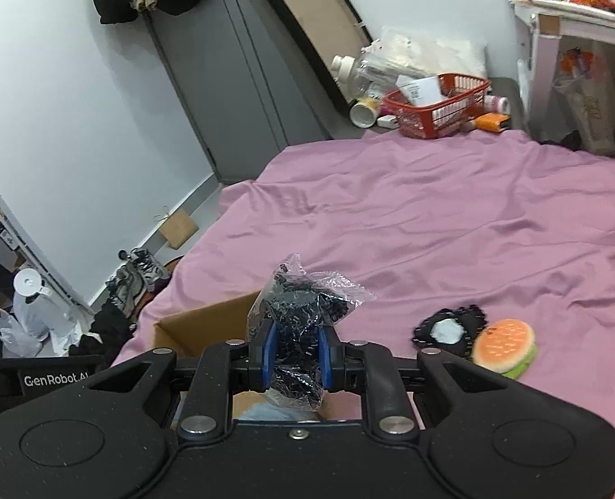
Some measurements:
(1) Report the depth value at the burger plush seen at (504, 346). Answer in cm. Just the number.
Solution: 23.1
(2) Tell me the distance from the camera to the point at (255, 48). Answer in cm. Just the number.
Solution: 106.9
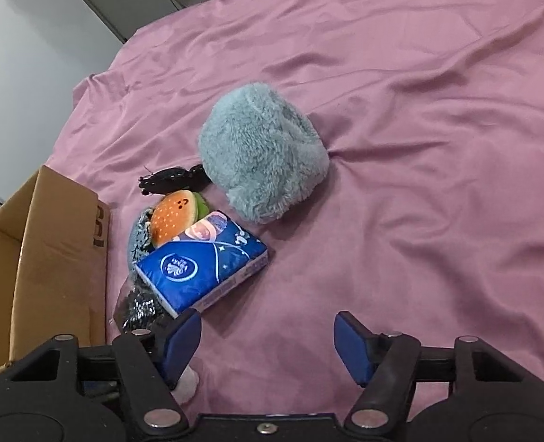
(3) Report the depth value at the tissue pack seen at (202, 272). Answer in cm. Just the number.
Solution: 20.4
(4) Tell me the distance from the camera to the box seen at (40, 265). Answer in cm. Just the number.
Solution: 24.6
